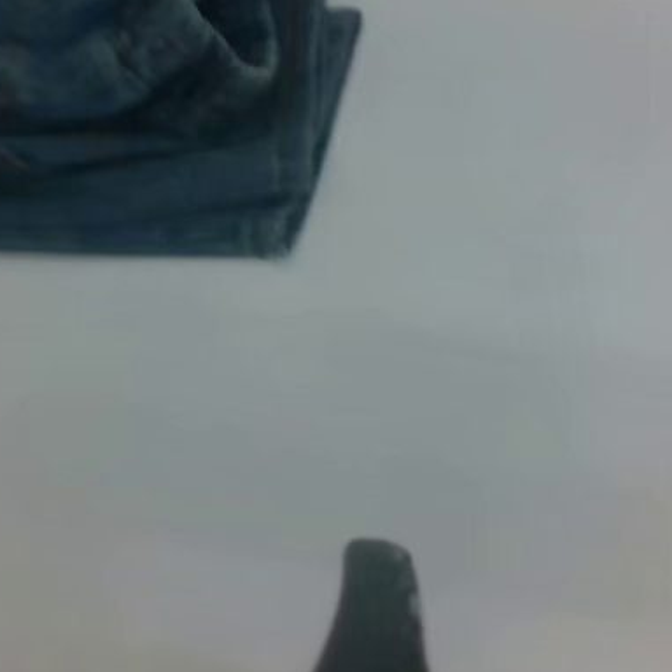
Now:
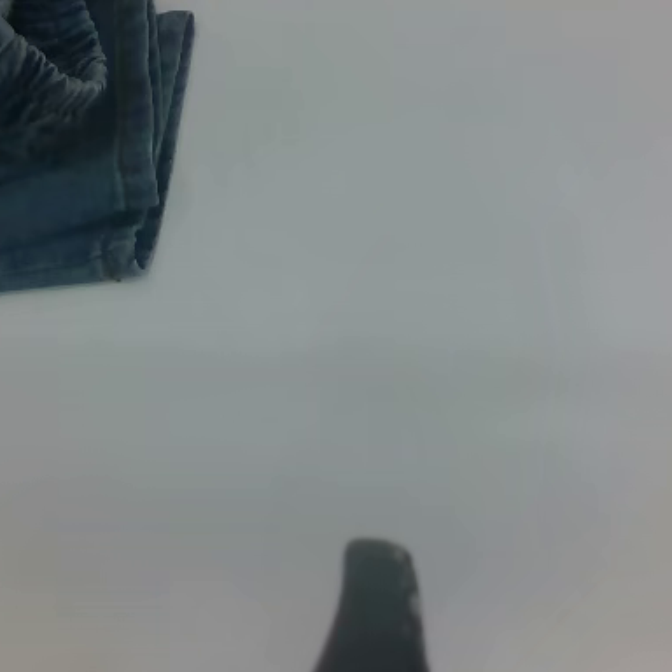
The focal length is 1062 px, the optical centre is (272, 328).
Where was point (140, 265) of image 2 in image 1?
[286, 245]
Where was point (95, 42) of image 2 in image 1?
[270, 32]
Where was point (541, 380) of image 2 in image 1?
[665, 406]
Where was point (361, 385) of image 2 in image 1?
[486, 388]
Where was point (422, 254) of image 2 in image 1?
[560, 270]
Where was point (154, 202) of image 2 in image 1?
[306, 187]
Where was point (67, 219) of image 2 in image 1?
[224, 196]
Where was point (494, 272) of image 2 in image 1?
[630, 295]
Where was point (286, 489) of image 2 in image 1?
[403, 476]
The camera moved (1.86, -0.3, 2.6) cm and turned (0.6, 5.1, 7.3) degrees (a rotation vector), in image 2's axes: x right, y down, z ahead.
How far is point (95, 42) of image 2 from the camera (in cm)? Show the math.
Match in image 1: (270, 32)
Lens distortion: small
Corrected for the turn = (270, 32) rotated by (-0.6, -5.1, -7.3) degrees = (139, 51)
Shift in x = 139 - 95 = 44 px
Pixels from centre = 139 - 272 = -133 px
Depth = (focal length * move right - pixels from centre * move ahead) / shift = (1062 * 1.86 - (-133) * 2.6) / 44 = (1975.32 - (-345.8)) / 44 = 2321.12 / 44 = 52.8 cm
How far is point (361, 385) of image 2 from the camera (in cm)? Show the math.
Match in image 1: (486, 388)
Lens distortion: small
Corrected for the turn = (486, 388) rotated by (-0.6, -5.1, -7.3) degrees = (396, 377)
Shift in x = 396 - 361 = 35 px
Pixels from centre = 396 - 272 = 124 px
Depth = (focal length * move right - pixels from centre * move ahead) / shift = (1062 * 1.86 - 124 * 2.6) / 35 = (1975.32 - 322.4) / 35 = 1652.92 / 35 = 47.2 cm
